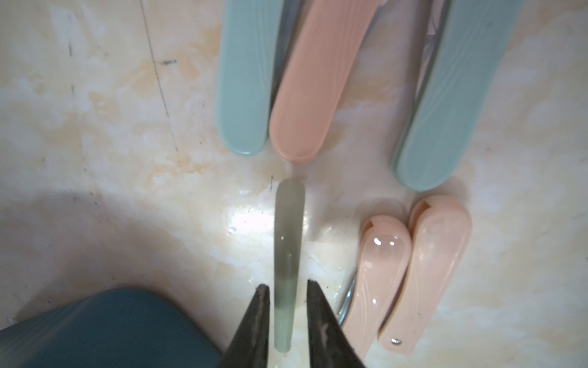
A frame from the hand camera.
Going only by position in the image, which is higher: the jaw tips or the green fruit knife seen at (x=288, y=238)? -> The green fruit knife seen at (x=288, y=238) is higher in the image.
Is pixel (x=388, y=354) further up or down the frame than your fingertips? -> In the frame, pixel (x=388, y=354) appears further down.
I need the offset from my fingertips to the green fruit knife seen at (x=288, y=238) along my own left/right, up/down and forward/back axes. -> 0.0 inches left, 0.7 inches up and 0.7 inches forward from the fingertips.
